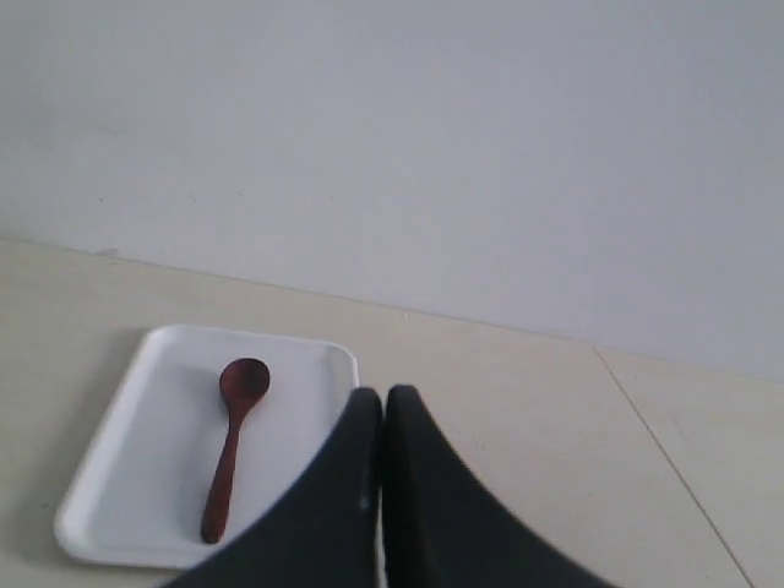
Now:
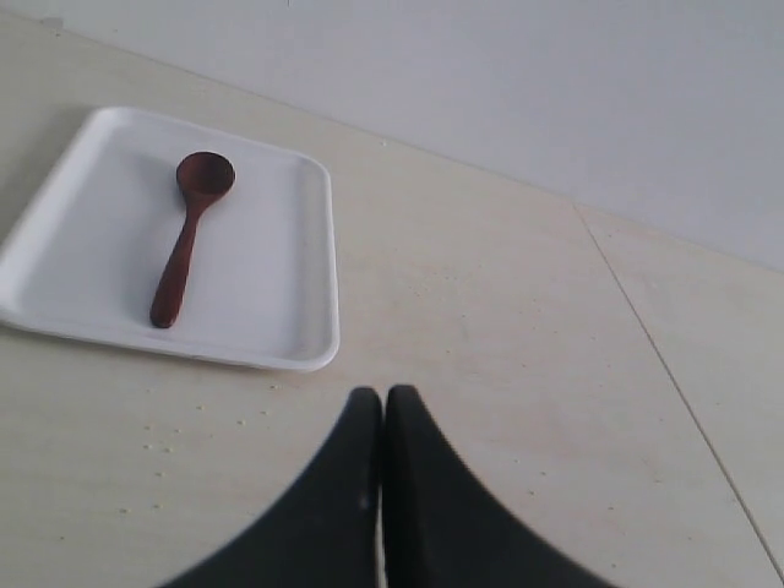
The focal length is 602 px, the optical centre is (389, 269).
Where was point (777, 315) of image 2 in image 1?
out of view
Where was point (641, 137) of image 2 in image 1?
[644, 283]
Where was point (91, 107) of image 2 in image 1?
[145, 328]
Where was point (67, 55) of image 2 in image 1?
[124, 282]
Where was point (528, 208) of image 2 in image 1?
[549, 362]
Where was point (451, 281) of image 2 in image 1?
[479, 452]
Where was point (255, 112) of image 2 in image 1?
[286, 306]
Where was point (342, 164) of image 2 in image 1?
[367, 345]
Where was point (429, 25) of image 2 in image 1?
[431, 214]
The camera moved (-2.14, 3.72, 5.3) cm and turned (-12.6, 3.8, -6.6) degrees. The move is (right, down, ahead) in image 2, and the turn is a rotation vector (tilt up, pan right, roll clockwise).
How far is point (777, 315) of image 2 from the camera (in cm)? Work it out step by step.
In image 1: out of view, so can't triangulate
Depth by eye ≈ 72.7 cm
